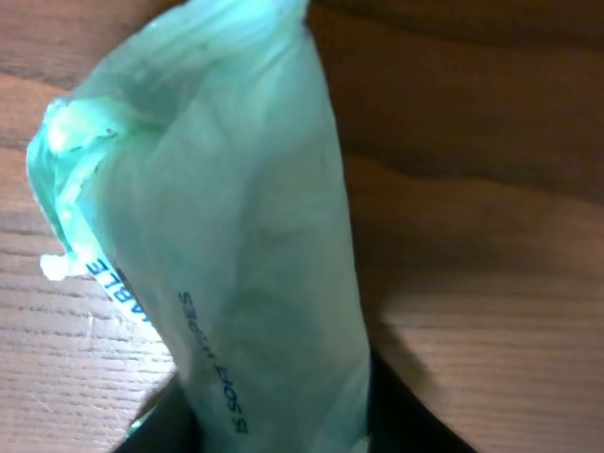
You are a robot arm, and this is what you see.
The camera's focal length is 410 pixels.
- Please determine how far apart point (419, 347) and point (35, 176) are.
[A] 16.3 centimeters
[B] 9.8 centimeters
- B
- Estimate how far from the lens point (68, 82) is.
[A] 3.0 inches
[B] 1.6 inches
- A
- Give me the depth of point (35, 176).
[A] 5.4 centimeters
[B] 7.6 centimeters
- B
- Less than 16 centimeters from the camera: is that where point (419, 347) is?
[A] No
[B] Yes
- B
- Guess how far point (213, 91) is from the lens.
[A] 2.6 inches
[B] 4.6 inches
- A
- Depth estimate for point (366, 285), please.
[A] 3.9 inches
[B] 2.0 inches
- A
